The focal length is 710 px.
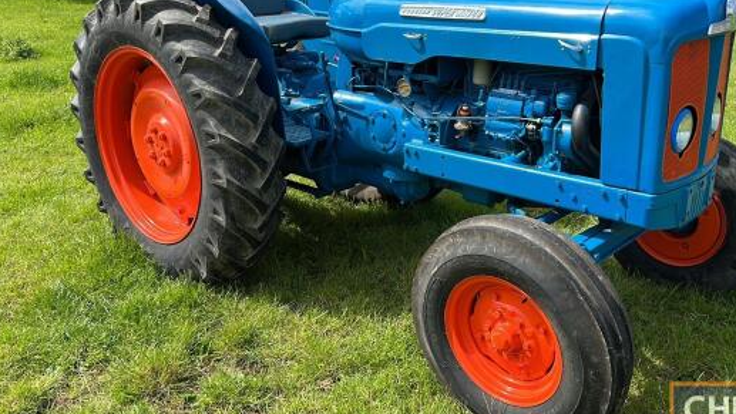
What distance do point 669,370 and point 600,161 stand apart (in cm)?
93

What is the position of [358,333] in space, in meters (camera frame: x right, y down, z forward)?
(-0.04, 0.54, 3.10)

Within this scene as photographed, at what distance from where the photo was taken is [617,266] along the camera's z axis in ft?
11.8

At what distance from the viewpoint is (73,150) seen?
561 centimetres

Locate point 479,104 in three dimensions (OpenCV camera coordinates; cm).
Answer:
(45, -42, 287)

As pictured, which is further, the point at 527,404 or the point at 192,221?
the point at 192,221

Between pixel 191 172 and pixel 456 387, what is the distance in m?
1.62

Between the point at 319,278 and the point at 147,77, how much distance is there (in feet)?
4.29

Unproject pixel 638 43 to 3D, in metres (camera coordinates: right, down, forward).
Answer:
(0.88, -0.53, 2.26)

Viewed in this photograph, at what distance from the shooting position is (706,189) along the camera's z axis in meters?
2.68

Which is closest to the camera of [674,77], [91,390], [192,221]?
[674,77]

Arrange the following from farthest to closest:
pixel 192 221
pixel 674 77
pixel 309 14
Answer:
1. pixel 309 14
2. pixel 192 221
3. pixel 674 77

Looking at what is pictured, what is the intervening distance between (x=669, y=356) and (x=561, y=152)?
990 mm

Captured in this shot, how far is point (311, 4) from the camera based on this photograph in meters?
4.16

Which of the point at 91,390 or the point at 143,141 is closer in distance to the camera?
the point at 91,390

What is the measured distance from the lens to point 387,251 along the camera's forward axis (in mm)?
3820

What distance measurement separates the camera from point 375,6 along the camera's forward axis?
3.13 meters

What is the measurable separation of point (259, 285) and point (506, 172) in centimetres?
139

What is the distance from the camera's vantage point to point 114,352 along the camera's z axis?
2999mm

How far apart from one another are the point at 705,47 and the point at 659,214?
598mm

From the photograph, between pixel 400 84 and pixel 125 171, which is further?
pixel 125 171

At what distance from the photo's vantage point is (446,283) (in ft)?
8.11

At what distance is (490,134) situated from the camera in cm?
283
